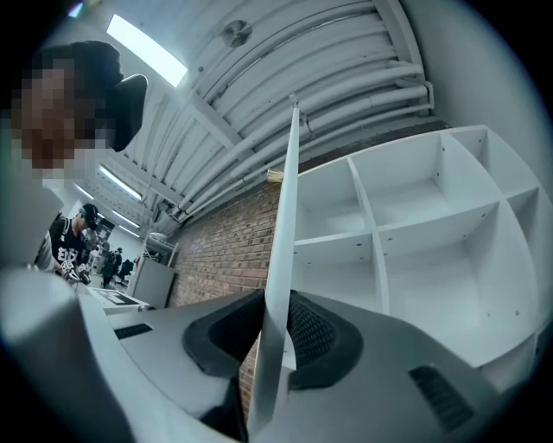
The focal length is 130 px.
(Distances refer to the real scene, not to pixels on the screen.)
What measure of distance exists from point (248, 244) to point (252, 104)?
1.348 meters

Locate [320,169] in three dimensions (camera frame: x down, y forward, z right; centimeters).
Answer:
(-22.6, 49.2, 17.5)

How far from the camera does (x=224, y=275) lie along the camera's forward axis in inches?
39.52

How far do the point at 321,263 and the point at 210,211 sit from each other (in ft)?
6.680

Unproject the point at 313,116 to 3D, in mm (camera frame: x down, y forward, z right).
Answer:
(-1047, 1026, 349)

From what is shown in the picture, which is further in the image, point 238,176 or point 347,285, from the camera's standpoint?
point 238,176

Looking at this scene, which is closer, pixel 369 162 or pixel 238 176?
pixel 369 162

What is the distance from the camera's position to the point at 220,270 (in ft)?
3.500

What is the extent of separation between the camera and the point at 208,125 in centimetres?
102.7

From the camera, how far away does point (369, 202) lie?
0.523 metres

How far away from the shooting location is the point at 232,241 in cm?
116.7

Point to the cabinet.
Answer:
(415, 234)

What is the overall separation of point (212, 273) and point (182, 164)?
177.1cm

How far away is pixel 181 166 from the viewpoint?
1.733 m

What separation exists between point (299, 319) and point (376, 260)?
0.274m

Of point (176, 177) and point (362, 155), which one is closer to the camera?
point (362, 155)

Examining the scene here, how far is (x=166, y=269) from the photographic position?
5.073ft

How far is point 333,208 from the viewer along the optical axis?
0.633 m
